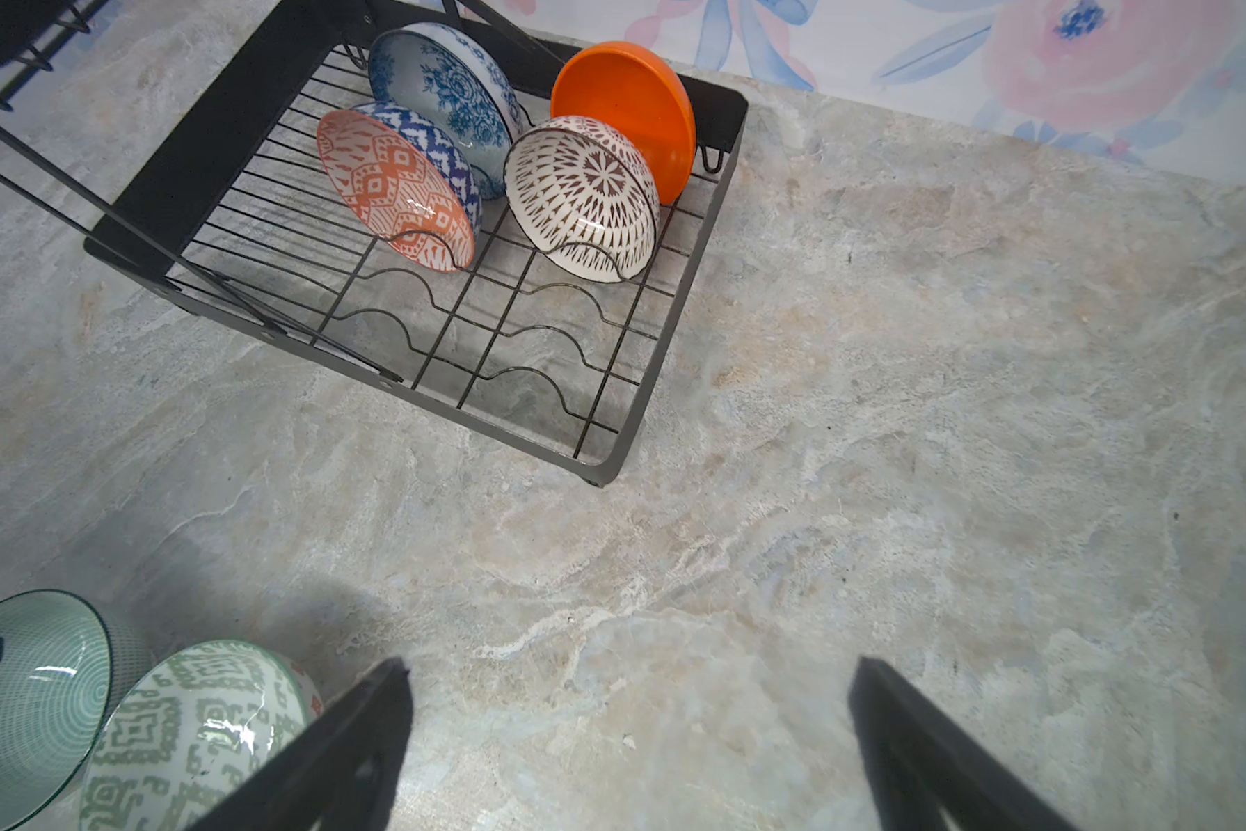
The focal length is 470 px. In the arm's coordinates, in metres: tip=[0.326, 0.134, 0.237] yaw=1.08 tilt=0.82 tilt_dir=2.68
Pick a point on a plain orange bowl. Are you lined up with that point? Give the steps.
Plain orange bowl: at (619, 85)
Where the gripper would land, going straight down: (639, 627)
Offset right in the picture: about -0.010 m
Offset up in the picture: about 0.330 m
Picture right, in the arm's axes = (cos(yaw), sin(yaw)) = (cos(1.08), sin(1.08)) = (0.471, 0.882)
Picture up, in the arm's axes = (-sin(yaw), cos(yaw)) = (-0.882, 0.471)
Move = offset right * picture right + offset up * picture up = -0.010 * (0.471, 0.882) + 0.330 * (-0.882, 0.471) = (-0.296, 0.147) m
Goal = tip + move = (0.326, 0.134) + (-0.296, 0.147) = (0.030, 0.281) m
Distance to move = sqrt((-0.296)^2 + 0.147^2) = 0.330 m
Lined up (within 0.02 m)? 0.330 >= 0.02, so no
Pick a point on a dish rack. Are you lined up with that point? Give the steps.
Dish rack: at (526, 352)
Where the gripper would land, going straight down: (639, 627)
Offset right in the picture: about -0.086 m
Offset up in the picture: about 0.185 m
Picture right, in the arm's axes = (cos(yaw), sin(yaw)) = (cos(1.08), sin(1.08)) = (0.471, 0.882)
Picture up, in the arm's axes = (-sin(yaw), cos(yaw)) = (-0.882, 0.471)
Move = offset right * picture right + offset up * picture up = -0.086 * (0.471, 0.882) + 0.185 * (-0.882, 0.471) = (-0.204, 0.011) m
Goal = tip + move = (0.326, 0.134) + (-0.204, 0.011) = (0.122, 0.145) m
Distance to move = sqrt((-0.204)^2 + 0.011^2) = 0.204 m
Lined up (within 0.02 m)? 0.204 >= 0.02, so no
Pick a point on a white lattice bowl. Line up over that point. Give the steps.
White lattice bowl: at (581, 189)
Where the gripper would land, going straight down: (639, 627)
Offset right in the picture: about -0.041 m
Offset up in the picture: about 0.290 m
Picture right, in the arm's axes = (cos(yaw), sin(yaw)) = (cos(1.08), sin(1.08)) = (0.471, 0.882)
Picture up, in the arm's axes = (-sin(yaw), cos(yaw)) = (-0.882, 0.471)
Move = offset right * picture right + offset up * picture up = -0.041 * (0.471, 0.882) + 0.290 * (-0.882, 0.471) = (-0.275, 0.100) m
Goal = tip + move = (0.326, 0.134) + (-0.275, 0.100) = (0.051, 0.234) m
Distance to move = sqrt((-0.275)^2 + 0.100^2) = 0.293 m
Lined up before moving (within 0.02 m)? 0.293 >= 0.02, so no
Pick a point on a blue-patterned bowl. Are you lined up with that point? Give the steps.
Blue-patterned bowl: at (433, 71)
Where the gripper would land, going straight down: (639, 627)
Offset right in the picture: about -0.154 m
Offset up in the picture: about 0.376 m
Picture right, in the arm's axes = (cos(yaw), sin(yaw)) = (cos(1.08), sin(1.08)) = (0.471, 0.882)
Picture up, in the arm's axes = (-sin(yaw), cos(yaw)) = (-0.882, 0.471)
Move = offset right * picture right + offset up * picture up = -0.154 * (0.471, 0.882) + 0.376 * (-0.882, 0.471) = (-0.404, 0.041) m
Goal = tip + move = (0.326, 0.134) + (-0.404, 0.041) = (-0.078, 0.175) m
Distance to move = sqrt((-0.404)^2 + 0.041^2) = 0.406 m
Lined up (within 0.02 m)? 0.406 >= 0.02, so no
